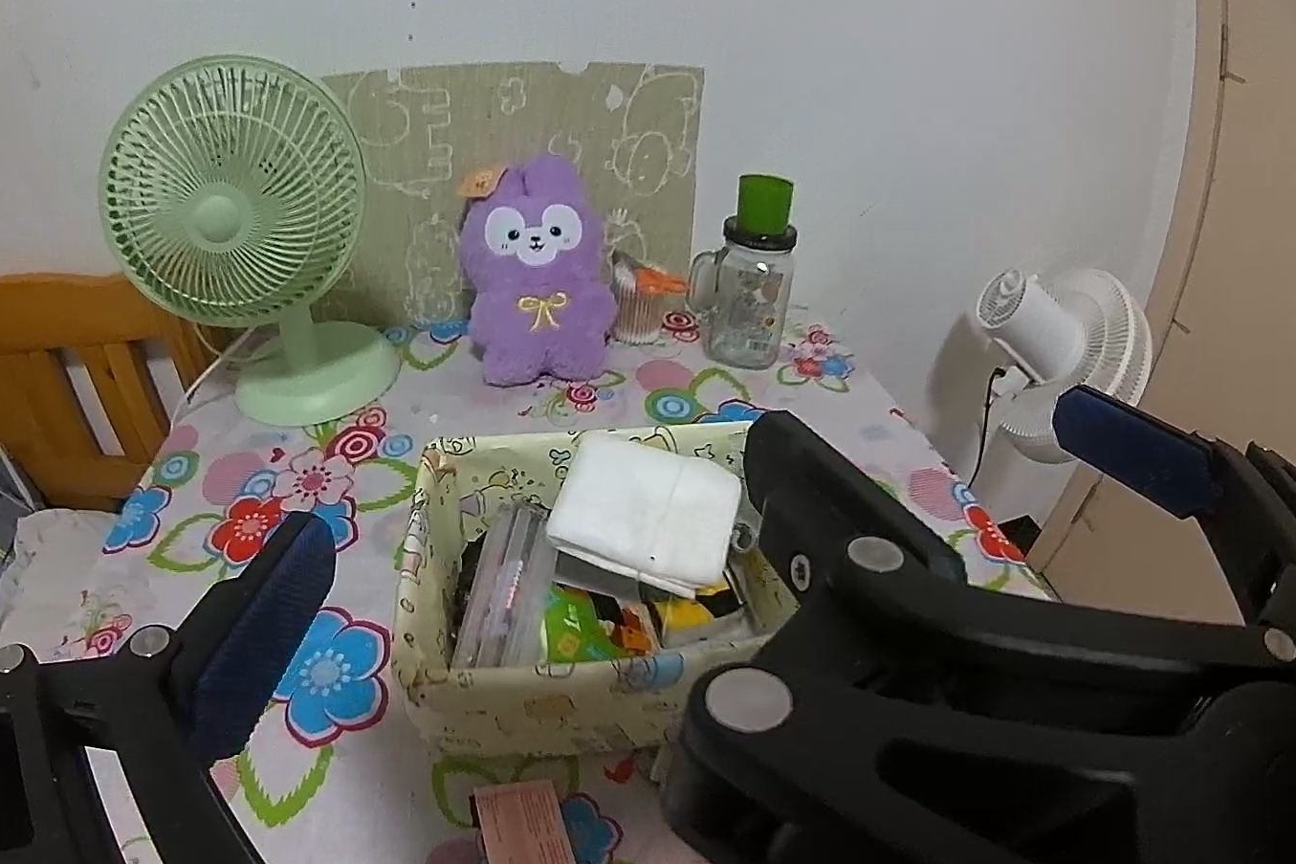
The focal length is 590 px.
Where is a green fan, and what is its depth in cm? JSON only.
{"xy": [231, 170], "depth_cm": 33.8}
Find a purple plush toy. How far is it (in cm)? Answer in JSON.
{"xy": [529, 248], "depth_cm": 53.2}
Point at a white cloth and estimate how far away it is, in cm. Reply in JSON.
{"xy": [641, 511], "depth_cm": 28.3}
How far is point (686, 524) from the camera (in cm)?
27.8
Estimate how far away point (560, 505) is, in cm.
28.2
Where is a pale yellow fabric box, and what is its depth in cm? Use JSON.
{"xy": [598, 706], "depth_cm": 20.9}
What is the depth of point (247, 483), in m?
0.419
